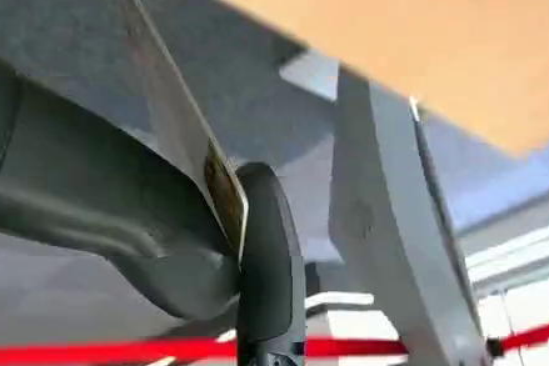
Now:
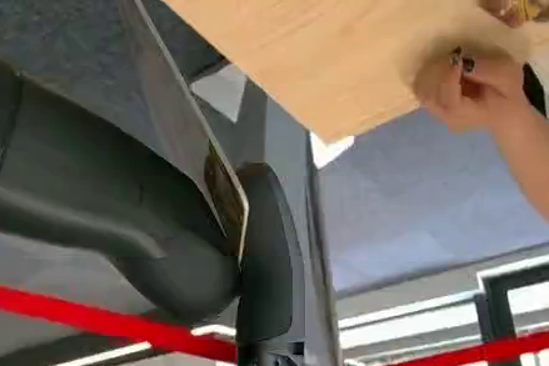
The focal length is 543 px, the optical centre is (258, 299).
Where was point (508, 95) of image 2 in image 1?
out of view
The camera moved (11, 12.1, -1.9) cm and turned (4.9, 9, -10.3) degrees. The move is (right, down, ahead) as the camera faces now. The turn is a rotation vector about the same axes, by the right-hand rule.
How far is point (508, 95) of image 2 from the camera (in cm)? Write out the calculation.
In image 1: out of view, so can't triangulate
Depth ≈ 48.1 cm
